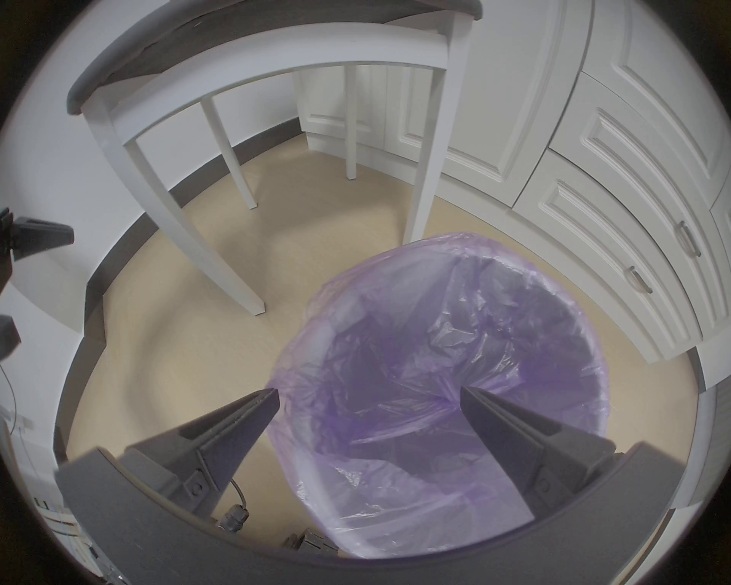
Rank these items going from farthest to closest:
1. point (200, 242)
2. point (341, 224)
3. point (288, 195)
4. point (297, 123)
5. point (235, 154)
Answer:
1. point (297, 123)
2. point (235, 154)
3. point (288, 195)
4. point (341, 224)
5. point (200, 242)

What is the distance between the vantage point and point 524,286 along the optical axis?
13.7cm

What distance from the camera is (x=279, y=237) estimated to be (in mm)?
472

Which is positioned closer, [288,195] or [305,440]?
[305,440]

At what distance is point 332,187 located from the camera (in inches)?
22.39

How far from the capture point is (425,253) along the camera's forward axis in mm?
139

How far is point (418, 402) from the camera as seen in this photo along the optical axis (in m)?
0.173

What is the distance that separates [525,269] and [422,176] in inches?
7.58

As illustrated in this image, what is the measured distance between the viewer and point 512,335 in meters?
0.168

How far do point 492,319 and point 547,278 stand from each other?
6.1 centimetres

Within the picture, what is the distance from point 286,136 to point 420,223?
92.1 cm

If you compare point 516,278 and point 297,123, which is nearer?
point 516,278

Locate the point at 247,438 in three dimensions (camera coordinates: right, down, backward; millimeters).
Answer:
(-47, 57, -59)

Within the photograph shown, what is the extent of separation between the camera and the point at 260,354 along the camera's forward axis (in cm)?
33.5

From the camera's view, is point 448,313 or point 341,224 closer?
point 448,313

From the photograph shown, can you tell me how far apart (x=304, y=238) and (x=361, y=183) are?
0.909 feet

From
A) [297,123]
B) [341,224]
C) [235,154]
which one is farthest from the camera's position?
[297,123]

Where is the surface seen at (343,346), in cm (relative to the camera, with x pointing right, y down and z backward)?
(-1.3, 3.3, -12.0)

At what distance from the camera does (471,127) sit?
32.8 centimetres

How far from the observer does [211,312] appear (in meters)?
0.374

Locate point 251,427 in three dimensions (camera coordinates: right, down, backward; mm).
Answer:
(-46, 54, -63)

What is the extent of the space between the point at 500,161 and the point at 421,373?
489 millimetres

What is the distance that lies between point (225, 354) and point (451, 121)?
525 mm
